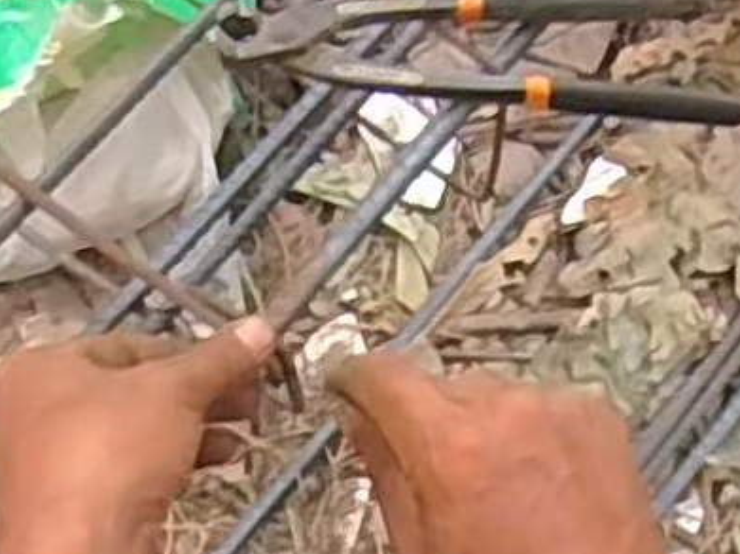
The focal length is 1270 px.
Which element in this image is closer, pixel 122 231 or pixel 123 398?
pixel 123 398

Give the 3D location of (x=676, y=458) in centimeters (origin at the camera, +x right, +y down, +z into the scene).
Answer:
(18.4, 10.9, 75.1)

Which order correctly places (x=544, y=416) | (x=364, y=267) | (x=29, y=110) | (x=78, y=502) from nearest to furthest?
1. (x=78, y=502)
2. (x=544, y=416)
3. (x=29, y=110)
4. (x=364, y=267)

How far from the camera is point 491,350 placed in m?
0.786

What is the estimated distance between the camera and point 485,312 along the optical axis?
2.614 feet

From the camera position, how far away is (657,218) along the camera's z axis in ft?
2.687

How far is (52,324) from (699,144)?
0.429 metres

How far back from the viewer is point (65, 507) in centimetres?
37.6

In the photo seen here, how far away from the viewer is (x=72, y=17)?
2.360 ft

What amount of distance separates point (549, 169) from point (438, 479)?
461mm

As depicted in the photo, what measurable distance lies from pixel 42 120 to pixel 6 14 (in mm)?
136

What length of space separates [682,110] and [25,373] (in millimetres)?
281

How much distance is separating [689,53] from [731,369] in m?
0.214

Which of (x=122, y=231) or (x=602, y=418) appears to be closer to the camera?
(x=602, y=418)

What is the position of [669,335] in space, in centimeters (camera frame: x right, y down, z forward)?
(18.4, 3.6, 77.6)

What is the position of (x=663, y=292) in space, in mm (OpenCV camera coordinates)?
(184, 9, 792)

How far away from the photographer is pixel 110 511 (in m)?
0.382

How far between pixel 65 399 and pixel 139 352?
0.079 metres

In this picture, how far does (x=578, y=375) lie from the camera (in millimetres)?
768

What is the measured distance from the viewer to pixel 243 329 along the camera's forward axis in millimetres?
480

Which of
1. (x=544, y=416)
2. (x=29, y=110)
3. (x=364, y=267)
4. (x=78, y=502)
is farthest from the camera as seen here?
(x=364, y=267)

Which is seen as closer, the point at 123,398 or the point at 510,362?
the point at 123,398

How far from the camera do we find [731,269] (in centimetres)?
79.5
